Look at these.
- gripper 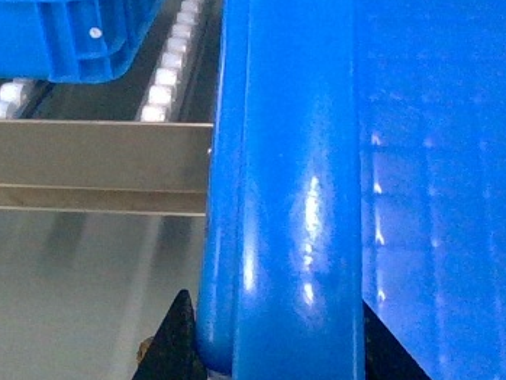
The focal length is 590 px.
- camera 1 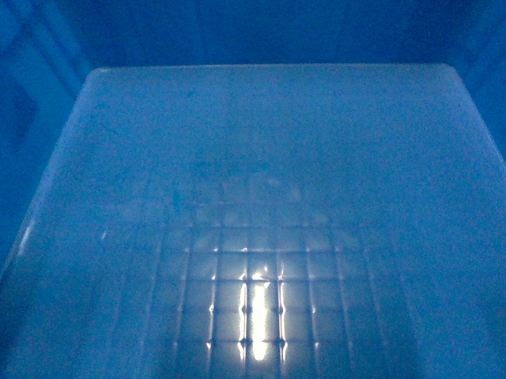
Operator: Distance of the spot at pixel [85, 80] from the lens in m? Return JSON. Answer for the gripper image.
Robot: {"result_m": 0.547}
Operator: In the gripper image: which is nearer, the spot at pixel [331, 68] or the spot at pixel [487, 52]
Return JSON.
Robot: {"result": "spot at pixel [331, 68]"}
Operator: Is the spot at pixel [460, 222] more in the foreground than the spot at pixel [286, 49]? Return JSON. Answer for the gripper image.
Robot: {"result": false}
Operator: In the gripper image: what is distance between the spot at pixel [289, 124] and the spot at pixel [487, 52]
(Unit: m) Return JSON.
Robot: {"result_m": 0.214}
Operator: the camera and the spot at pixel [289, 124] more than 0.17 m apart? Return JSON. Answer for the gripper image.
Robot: {"result": false}
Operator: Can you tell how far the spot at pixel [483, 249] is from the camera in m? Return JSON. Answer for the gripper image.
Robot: {"result_m": 0.229}
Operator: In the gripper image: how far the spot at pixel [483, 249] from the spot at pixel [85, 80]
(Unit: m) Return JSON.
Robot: {"result_m": 0.422}
